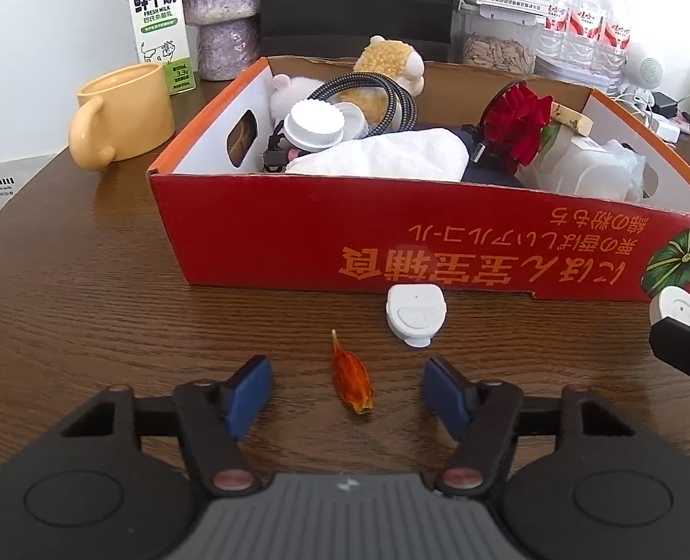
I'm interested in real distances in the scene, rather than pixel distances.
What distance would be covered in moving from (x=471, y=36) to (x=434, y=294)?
0.431 m

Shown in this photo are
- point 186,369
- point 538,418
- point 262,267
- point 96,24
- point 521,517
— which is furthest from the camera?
point 96,24

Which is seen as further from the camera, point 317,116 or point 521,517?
point 317,116

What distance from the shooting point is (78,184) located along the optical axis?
302 millimetres

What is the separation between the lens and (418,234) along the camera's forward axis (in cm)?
16.8

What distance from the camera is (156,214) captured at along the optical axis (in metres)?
0.260

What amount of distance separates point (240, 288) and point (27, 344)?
140 millimetres

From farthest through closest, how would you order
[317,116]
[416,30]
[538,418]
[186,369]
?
[416,30] → [317,116] → [186,369] → [538,418]

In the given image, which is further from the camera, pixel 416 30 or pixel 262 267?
pixel 416 30

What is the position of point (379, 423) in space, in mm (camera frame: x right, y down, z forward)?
(14, 59, 152)

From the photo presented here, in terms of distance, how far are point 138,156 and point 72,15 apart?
21.68 inches

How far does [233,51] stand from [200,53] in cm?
5.8

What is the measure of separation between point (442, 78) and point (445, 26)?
0.176 metres

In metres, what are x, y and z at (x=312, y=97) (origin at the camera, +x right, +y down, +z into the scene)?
(-0.024, -0.137, 0.273)

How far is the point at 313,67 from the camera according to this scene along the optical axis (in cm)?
31.9

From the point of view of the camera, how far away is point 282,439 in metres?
0.147

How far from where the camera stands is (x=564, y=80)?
422 millimetres

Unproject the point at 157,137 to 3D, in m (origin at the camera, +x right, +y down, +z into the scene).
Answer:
(-0.186, -0.140, 0.338)

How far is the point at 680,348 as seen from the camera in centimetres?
12.0

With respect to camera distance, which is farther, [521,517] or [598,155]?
[598,155]

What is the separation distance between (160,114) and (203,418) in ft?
1.144

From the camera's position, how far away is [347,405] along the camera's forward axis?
0.158 m

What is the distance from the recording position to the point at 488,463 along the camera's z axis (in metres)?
0.064
